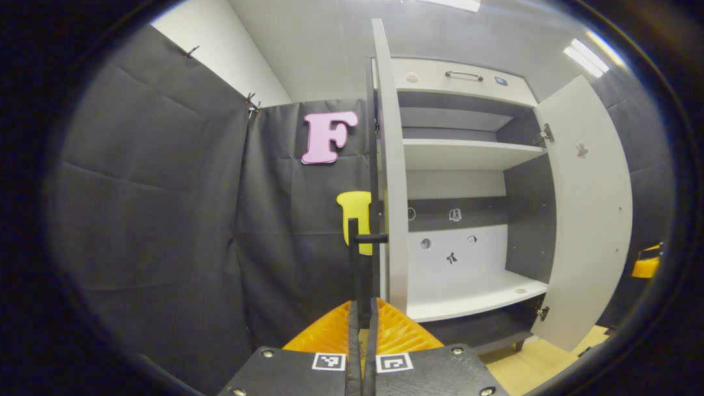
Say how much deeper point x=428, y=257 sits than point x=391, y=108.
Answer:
around 494 mm
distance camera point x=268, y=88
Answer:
around 2075 mm
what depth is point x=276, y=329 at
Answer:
around 930 mm
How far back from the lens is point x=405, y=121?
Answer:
around 683 mm
